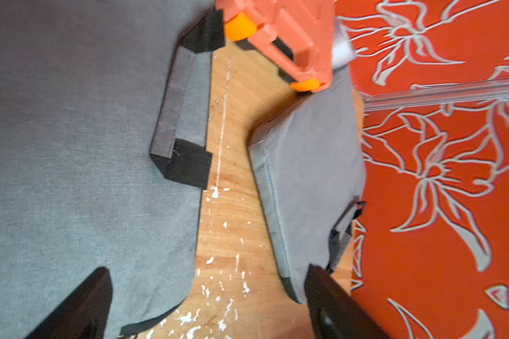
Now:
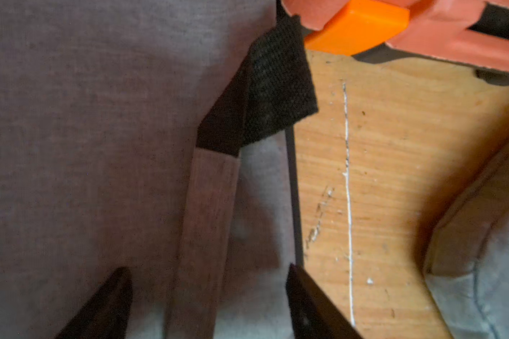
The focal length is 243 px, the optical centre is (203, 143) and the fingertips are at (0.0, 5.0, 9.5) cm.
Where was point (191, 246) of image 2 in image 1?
[173, 83]
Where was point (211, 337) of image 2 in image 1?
[175, 123]
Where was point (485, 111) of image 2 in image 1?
[279, 92]
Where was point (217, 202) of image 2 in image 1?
[186, 69]
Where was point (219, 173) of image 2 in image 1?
[188, 58]
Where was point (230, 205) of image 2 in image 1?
[188, 74]
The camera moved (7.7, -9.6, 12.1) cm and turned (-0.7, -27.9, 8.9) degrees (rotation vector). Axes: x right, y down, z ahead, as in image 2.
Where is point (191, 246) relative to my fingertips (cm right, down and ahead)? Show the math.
In image 1: (173, 83)
Lens distortion: small, but non-square pixels can throw off triangulation
Estimated depth ~ 9.6 cm
Right of the camera ~ -0.5 cm
Down from the camera ~ 3.8 cm
From the fingertips = (right, down, depth) - fingertips = (-0.5, 3.8, 9.6) - (0.0, 5.0, 9.5) = (-0.5, -1.2, 0.1) cm
If I closed now, would that point be between the fingertips? maybe
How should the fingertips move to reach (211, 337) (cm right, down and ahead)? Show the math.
In image 1: (175, 123)
Lens distortion: small
With the camera's turn undone = (175, 123) rotated by (0.7, 27.9, -8.9) degrees = (294, 114)
Disparity in y = 114 - 337 = -223 px
Pixels from centre = 114 - 143 = -29 px
Depth = (focal length * move down - pixels from centre * move ahead) / disparity = (243 * (-9.6) - (-29) * 12.1) / (-223) = (-2332.8 - (-350.9)) / (-223) = -1981.9 / (-223) = 8.9 cm
Right of the camera ~ 0.3 cm
Down from the camera ~ 6.7 cm
From the fingertips = (right, down, depth) - fingertips = (0.3, 6.7, 8.9) - (0.0, 5.0, 9.5) = (0.3, 1.7, -0.6) cm
If I closed now, would that point be between the fingertips? maybe
